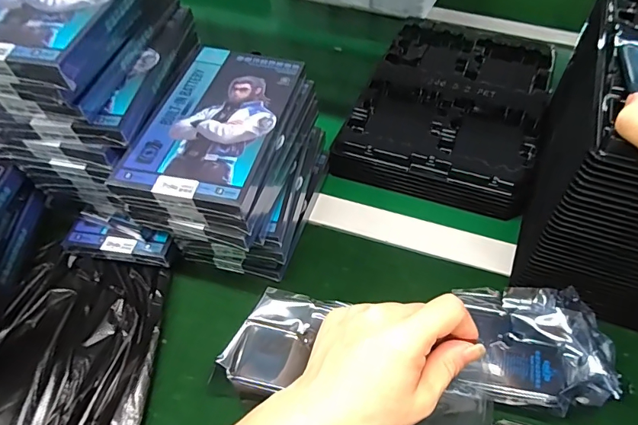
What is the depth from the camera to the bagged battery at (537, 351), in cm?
35.1
